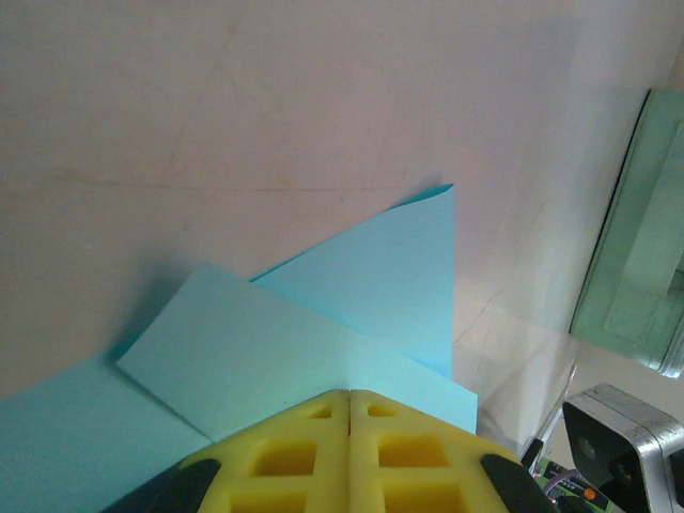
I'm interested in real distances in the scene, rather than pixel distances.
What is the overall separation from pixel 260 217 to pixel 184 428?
0.03m

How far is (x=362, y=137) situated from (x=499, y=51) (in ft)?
0.20

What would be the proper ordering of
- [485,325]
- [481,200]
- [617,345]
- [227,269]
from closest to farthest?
[227,269]
[481,200]
[485,325]
[617,345]

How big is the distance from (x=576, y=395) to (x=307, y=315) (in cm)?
17.5

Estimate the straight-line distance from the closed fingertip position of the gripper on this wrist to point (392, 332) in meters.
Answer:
0.02

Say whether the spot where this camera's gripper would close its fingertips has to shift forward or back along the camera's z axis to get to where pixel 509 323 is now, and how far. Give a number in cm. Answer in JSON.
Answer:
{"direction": "forward", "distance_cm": 11.5}

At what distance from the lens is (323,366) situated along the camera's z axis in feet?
0.26

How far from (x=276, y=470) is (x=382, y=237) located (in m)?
0.05

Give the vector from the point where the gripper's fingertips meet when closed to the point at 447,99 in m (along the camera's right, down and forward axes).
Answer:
(0.022, -0.071, 0.002)

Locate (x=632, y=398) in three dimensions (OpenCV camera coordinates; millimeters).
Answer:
(128, 63, 184)

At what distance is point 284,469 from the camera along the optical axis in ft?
0.23

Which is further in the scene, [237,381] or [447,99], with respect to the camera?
[447,99]

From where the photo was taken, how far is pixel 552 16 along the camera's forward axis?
0.13m

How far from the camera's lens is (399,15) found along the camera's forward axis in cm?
7.4

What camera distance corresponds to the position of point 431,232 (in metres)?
0.10

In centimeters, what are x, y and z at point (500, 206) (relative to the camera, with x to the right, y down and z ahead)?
(5.5, -1.7, 14.7)

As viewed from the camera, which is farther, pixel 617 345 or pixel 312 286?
pixel 617 345

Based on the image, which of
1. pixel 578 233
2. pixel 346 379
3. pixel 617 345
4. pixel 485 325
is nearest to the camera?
pixel 346 379

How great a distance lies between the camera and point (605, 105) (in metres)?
0.24

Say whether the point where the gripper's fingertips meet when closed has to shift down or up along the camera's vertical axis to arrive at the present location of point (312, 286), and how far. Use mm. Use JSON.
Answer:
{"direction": "up", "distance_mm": 29}

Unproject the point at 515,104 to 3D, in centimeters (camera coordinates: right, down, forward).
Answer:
(5.4, -4.7, 13.0)

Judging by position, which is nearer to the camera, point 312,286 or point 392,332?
point 312,286

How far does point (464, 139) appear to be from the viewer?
108 mm

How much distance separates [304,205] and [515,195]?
0.11 metres

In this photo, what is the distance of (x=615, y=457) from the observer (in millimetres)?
177

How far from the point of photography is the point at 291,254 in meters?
0.07
